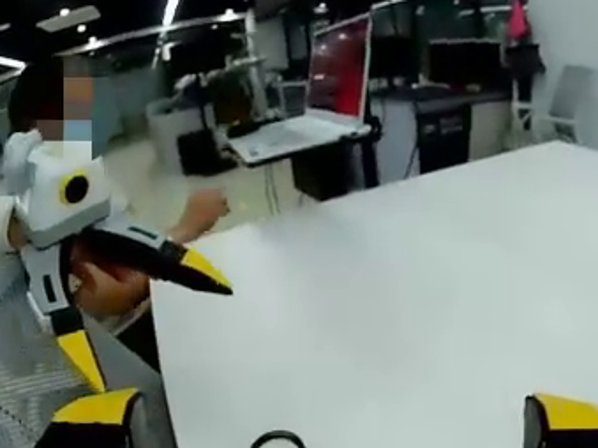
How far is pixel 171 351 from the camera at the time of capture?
375 millimetres

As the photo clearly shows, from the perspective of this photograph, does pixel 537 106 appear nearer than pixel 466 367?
No

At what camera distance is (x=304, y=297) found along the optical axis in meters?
0.442

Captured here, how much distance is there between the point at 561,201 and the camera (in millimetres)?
574

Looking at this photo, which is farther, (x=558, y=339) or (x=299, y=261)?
(x=299, y=261)

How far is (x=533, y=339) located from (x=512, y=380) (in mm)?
64

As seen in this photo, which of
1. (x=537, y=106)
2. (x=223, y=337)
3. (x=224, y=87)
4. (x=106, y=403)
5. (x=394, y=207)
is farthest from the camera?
(x=224, y=87)

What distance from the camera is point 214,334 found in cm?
39.8

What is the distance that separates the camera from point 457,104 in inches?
81.69

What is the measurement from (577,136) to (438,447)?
223.6 centimetres

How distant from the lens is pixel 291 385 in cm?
31.8

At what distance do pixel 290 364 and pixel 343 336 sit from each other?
0.064 meters

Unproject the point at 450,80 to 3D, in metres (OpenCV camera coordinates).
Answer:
(1.096, -1.058, 2.424)

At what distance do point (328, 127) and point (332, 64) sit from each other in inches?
6.43

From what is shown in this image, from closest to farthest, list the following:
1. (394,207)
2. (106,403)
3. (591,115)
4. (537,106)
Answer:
1. (106,403)
2. (394,207)
3. (591,115)
4. (537,106)

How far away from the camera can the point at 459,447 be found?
0.227 meters

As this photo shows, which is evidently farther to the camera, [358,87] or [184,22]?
[184,22]

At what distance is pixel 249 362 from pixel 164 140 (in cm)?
359.6

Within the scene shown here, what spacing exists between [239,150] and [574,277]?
2.173 feet

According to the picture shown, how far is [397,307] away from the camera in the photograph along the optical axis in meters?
0.399

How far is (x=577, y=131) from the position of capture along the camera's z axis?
5.567 feet

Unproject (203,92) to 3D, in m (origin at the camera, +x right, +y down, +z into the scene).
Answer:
(-0.956, -1.275, 3.424)

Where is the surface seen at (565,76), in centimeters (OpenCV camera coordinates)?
(159.9, -89.9, 170.9)
